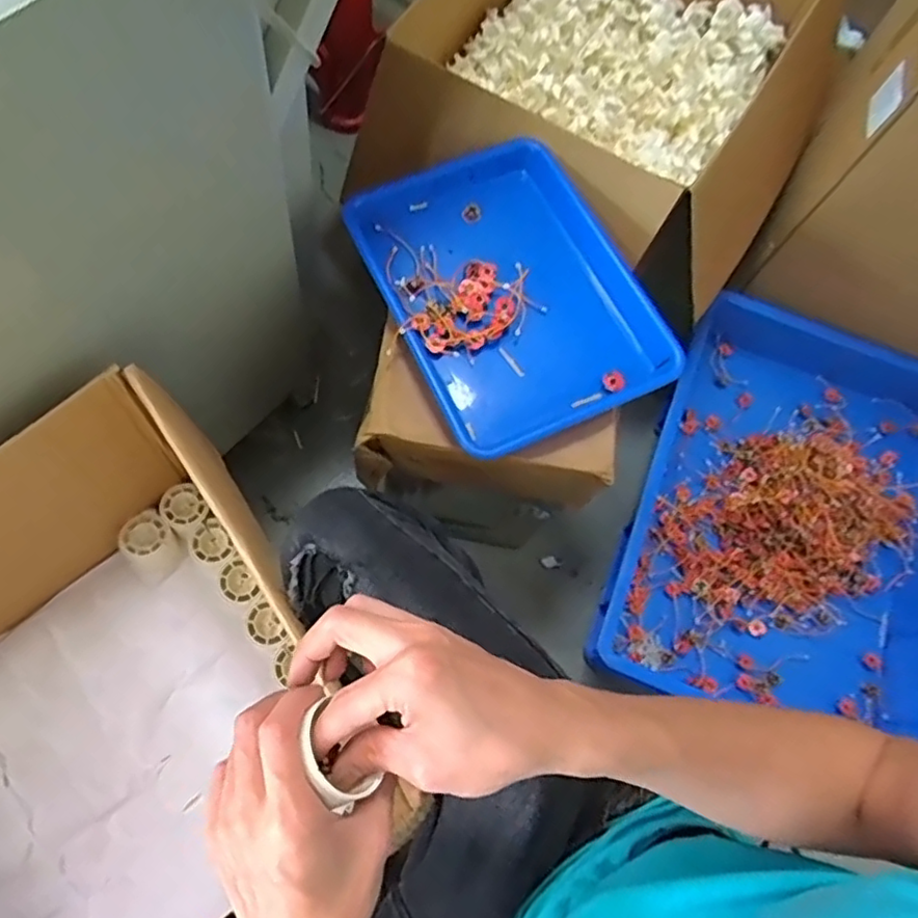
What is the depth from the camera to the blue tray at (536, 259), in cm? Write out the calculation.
Edge pixels: (450, 160), (581, 422)
Actual size across the view ≈ 31.5 cm
Size in pixels = √((581 − 450)² + (422 − 160)²) = 293 px
Focal length ≈ 650 px
Distance from the camera = focal length × actual size ÷ size in pixels = 650 × 31.5 ÷ 293 = 69.9 cm
